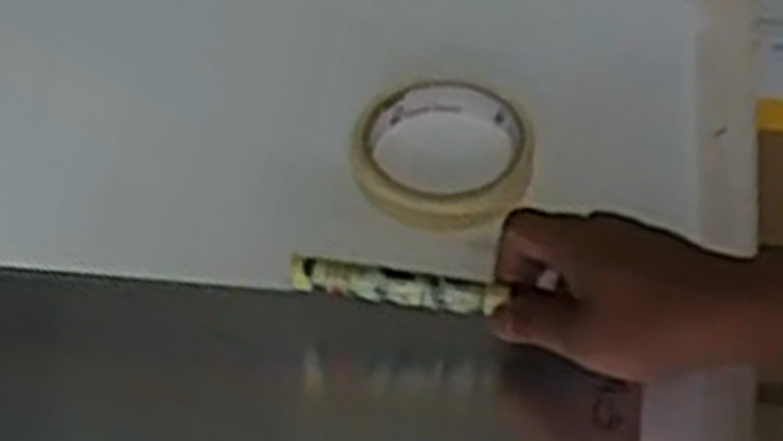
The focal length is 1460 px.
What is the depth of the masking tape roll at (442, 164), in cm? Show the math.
Edge pixels: (350, 154), (533, 154)
True span ~ 9.4 cm
Span in the image = 533 - 350 = 183 px
Distance = focal length * true span / span in the image = 1460 * 9.4 / 183 = 75.0 cm
